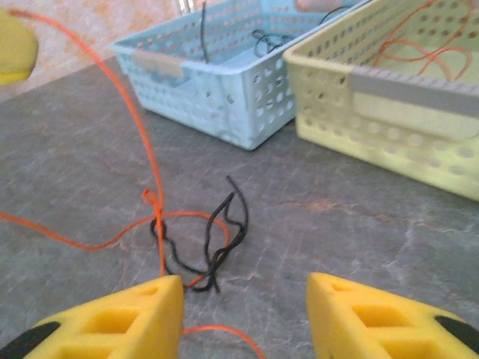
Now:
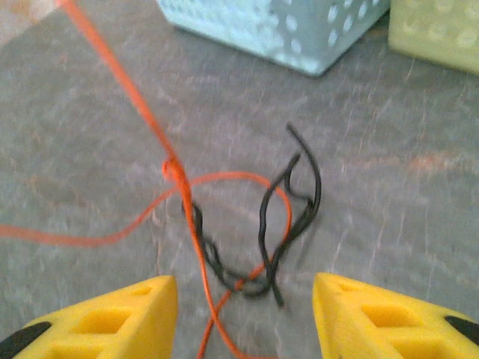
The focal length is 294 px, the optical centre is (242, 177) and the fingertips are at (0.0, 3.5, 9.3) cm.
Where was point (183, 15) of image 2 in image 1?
[156, 103]
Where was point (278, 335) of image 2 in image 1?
[215, 318]
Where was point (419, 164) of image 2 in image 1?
[312, 206]
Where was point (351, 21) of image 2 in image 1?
[273, 117]
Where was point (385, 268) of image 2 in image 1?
[288, 269]
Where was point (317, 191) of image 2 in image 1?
[246, 219]
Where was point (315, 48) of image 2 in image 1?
[249, 133]
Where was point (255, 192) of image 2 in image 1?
[203, 226]
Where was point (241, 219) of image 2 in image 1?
[191, 244]
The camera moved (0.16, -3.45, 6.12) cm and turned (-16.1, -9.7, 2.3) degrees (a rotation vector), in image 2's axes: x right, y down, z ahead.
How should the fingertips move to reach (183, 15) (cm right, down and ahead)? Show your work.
In image 1: (156, 103)
Lens distortion: small, but there's too little parallax to triangulate reliably
Depth ≈ 25.7 cm
Right of the camera = (x - centre x) × depth / focal length = (183 - 242) × 25.7 / 294 = -5.2 cm
Down from the camera = (y - centre y) × depth / focal length = (15 - 177) × 25.7 / 294 = -14.2 cm
Offset = (right, down, depth) - fingertips = (-5.2, -14.2, 25.7) - (0.0, 3.5, 9.3) = (-5.2, -17.7, 16.4) cm
Between the fingers? no
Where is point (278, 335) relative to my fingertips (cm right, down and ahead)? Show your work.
In image 1: (215, 318)
Lens distortion: small
Corrected for the turn = (215, 318) rotated by (16.1, 9.7, -2.3) degrees = (269, 226)
Parallax in y = 226 - 335 = -109 px
Pixels from centre = 226 - 177 = 49 px
Depth = (focal length × move down - pixels from centre × move ahead) / parallax = (294 × (-3.45) - 49 × 6.12) / (-109) = (-1014.3 - 299.88) / (-109) = -1314.18 / (-109) = 12.1 cm
Right of the camera = (x - centre x) × depth / focal length = (278 - 242) × 12.1 / 294 = 1.5 cm
Down from the camera = (y - centre y) × depth / focal length = (335 - 177) × 12.1 / 294 = 6.5 cm
Offset = (right, down, depth) - fingertips = (1.5, 6.5, 12.1) - (0.0, 3.5, 9.3) = (1.5, 3.0, 2.8) cm
Between the fingers? no
